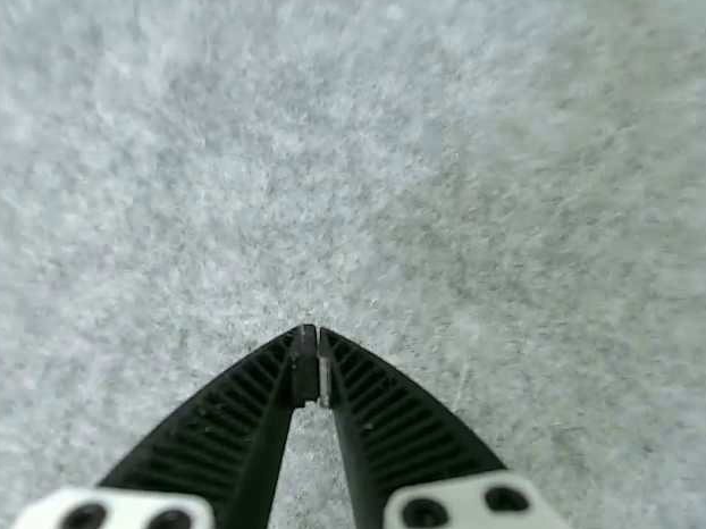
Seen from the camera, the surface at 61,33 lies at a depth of 153 mm.
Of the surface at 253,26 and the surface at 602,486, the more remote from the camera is the surface at 602,486.
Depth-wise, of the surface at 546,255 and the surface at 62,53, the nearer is the surface at 62,53.
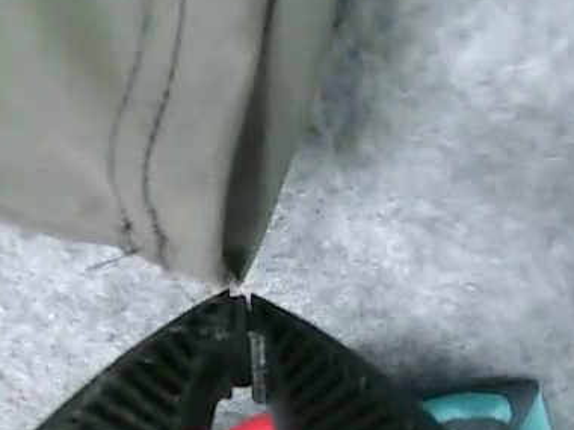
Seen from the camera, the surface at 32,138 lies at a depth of 158 mm.
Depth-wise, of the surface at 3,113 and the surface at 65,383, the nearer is the surface at 3,113.
